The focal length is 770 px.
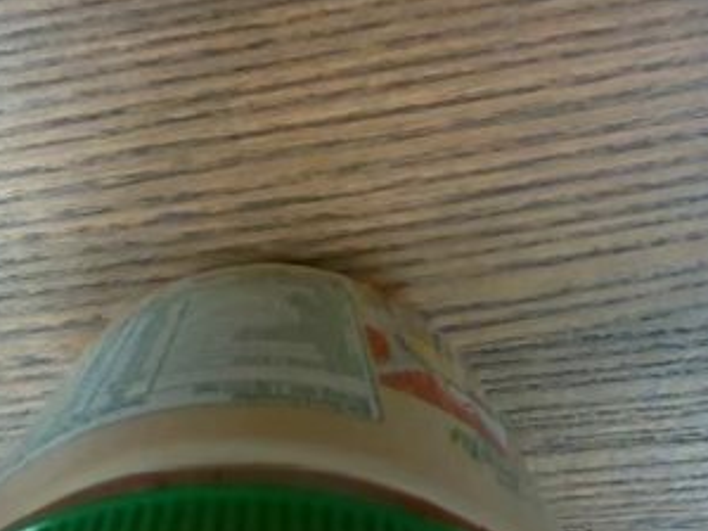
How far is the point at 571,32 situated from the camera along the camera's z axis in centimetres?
10.8

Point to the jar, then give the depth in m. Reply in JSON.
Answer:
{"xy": [254, 382], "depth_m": 0.079}

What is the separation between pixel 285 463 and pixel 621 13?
7.7cm

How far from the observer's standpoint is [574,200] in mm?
114

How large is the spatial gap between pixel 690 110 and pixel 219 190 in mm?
65

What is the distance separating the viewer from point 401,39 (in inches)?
4.19

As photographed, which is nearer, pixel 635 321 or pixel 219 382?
pixel 219 382

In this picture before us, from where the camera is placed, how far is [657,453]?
126 millimetres

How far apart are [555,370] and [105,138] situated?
7.5 centimetres

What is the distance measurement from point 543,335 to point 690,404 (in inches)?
1.00

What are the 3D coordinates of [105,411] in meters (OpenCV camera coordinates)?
(-0.025, 0.015, 0.076)

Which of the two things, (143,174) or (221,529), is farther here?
(143,174)

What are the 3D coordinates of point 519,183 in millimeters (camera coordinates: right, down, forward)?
(23, -11, 113)

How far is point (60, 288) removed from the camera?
0.366 ft

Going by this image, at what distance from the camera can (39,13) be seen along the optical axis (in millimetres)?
101

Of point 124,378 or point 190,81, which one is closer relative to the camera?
point 124,378

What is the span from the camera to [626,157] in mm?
113

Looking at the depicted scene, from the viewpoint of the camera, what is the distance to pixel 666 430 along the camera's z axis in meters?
0.125
